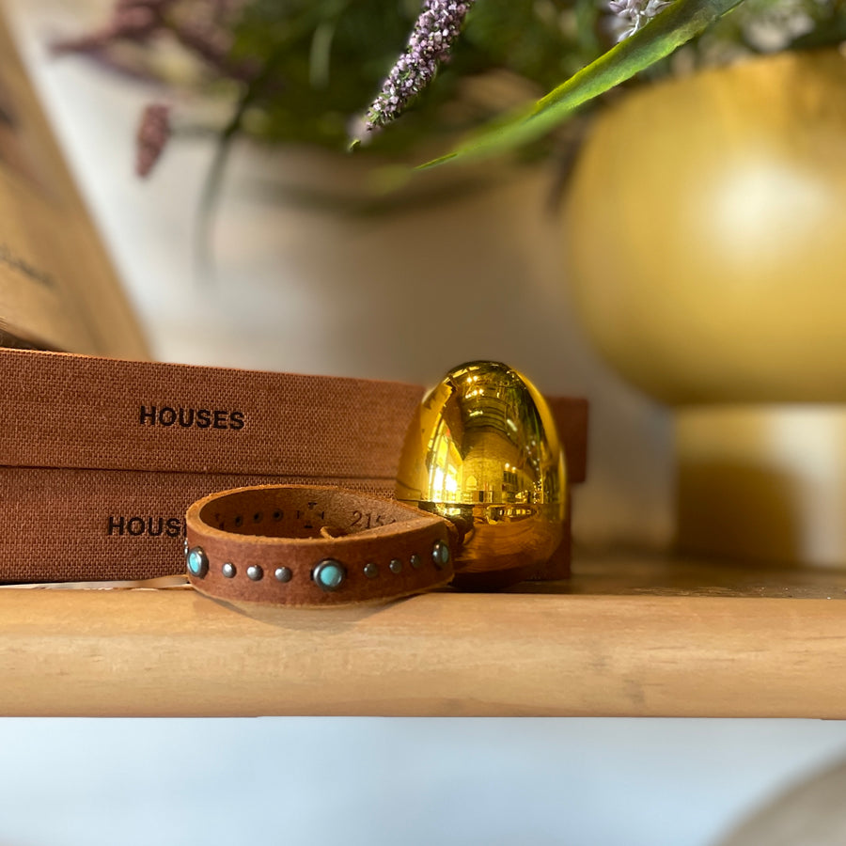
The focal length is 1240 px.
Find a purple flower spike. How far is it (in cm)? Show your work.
Pixel: (151, 137)
Endpoints: (142, 176), (160, 103)
Size in pixels = sqrt((160 - 142)**2 + (176 - 103)**2) = 75 px
Physical size ~ 2.9 cm
Depth = focal length * physical size / size in pixels = 1240 * 2.9 / 75 = 47.9 cm
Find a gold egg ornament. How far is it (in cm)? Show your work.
Pixel: (488, 473)
Endpoints: (465, 364), (512, 582)
Size in pixels = sqrt((512 - 465)**2 + (582 - 364)**2) = 223 px
Physical size ~ 6.6 cm
Depth = focal length * physical size / size in pixels = 1240 * 6.6 / 223 = 36.7 cm
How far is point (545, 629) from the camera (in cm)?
31.8
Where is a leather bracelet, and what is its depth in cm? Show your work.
Pixel: (313, 547)
Endpoints: (185, 543), (452, 551)
Size in pixels = sqrt((452 - 185)**2 + (551 - 543)**2) = 267 px
Physical size ~ 7.0 cm
Depth = focal length * physical size / size in pixels = 1240 * 7.0 / 267 = 32.5 cm
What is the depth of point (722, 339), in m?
0.457
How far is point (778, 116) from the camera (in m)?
0.430
